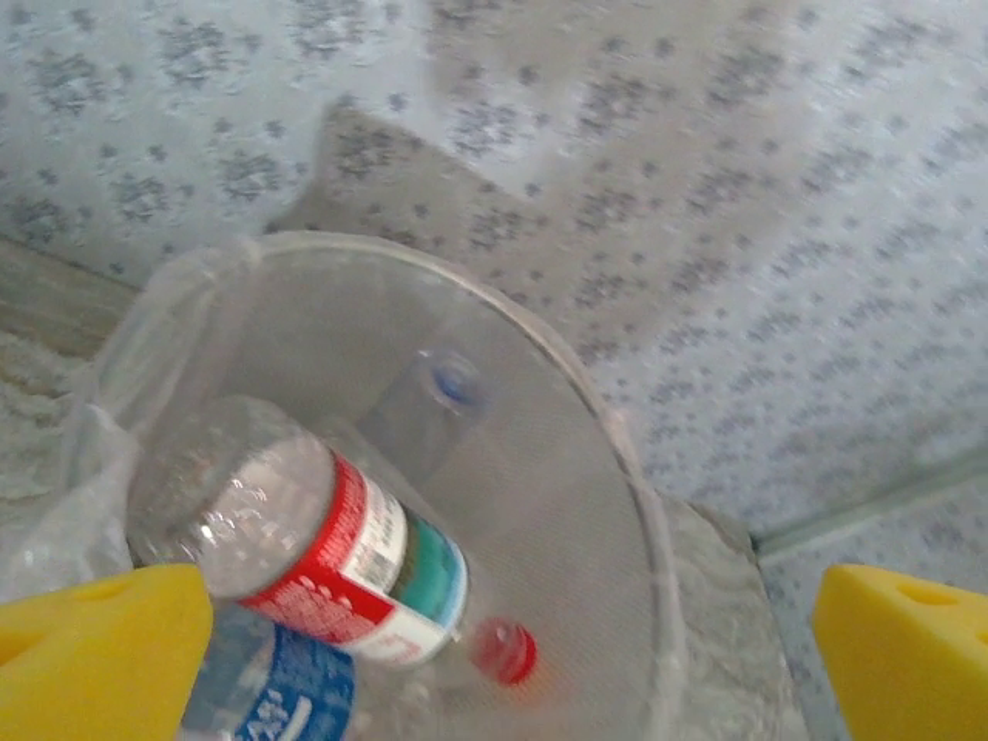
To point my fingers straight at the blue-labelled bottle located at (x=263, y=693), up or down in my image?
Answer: down
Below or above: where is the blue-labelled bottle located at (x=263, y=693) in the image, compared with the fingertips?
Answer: below
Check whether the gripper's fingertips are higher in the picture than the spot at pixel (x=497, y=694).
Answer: yes
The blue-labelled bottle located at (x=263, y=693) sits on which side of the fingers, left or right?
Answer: left
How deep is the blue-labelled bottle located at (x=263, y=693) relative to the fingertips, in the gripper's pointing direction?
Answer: 3.0 in
